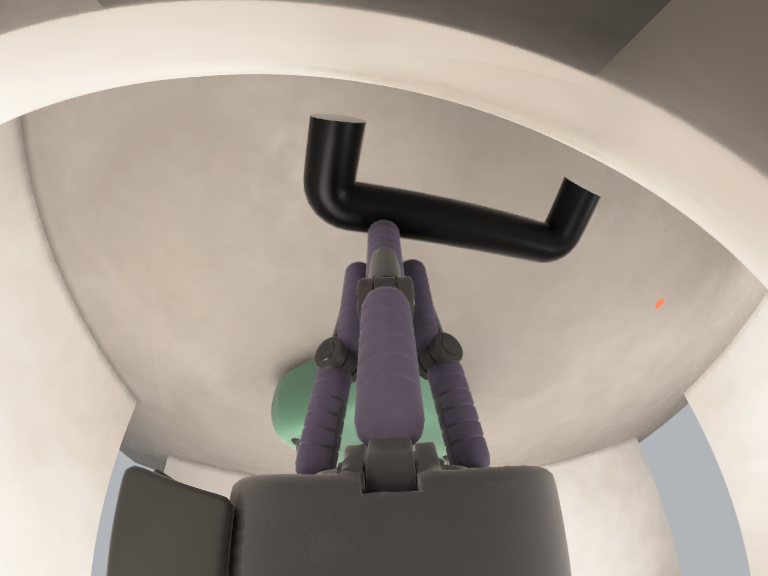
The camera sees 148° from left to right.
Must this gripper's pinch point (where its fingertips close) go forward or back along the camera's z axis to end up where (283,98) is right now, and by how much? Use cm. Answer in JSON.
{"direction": "forward", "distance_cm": 24.7}

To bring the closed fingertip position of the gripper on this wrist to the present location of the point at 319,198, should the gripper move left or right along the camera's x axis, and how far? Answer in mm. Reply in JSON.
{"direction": "left", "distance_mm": 28}

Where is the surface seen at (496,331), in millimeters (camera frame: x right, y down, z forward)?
(298, 115, 745)

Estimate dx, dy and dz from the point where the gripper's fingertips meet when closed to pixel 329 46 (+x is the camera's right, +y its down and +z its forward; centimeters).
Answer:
(-0.8, -2.4, -10.4)

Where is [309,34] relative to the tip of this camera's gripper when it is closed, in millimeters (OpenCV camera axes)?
(-8, -18, -112)

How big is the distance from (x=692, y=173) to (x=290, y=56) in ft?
0.222

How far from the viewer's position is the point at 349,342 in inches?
4.25

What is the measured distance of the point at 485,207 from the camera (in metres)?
0.138

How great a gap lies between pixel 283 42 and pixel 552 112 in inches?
1.66

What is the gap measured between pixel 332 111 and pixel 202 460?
6.666 ft

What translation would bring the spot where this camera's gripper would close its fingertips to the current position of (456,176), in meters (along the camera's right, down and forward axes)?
(0.126, -0.188, 0.350)

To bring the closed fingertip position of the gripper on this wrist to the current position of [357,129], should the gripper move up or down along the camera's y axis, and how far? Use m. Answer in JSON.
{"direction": "up", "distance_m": 0.056}

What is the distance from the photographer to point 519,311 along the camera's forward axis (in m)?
0.704

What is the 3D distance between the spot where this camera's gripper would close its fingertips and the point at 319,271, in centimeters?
47.9

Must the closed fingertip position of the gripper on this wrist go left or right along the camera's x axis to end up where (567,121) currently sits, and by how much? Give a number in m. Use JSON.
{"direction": "right", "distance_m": 0.033}

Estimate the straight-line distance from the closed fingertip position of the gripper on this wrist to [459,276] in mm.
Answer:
515

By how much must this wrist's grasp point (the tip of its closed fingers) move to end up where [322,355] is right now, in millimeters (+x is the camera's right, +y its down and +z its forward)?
(-23, 31, -26)

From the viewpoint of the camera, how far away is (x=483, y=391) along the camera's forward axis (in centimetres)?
94.1

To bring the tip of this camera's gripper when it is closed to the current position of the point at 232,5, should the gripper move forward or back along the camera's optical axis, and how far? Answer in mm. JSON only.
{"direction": "back", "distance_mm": 122}

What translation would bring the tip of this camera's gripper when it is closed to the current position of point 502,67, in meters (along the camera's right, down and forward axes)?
(0.010, -0.013, -0.113)
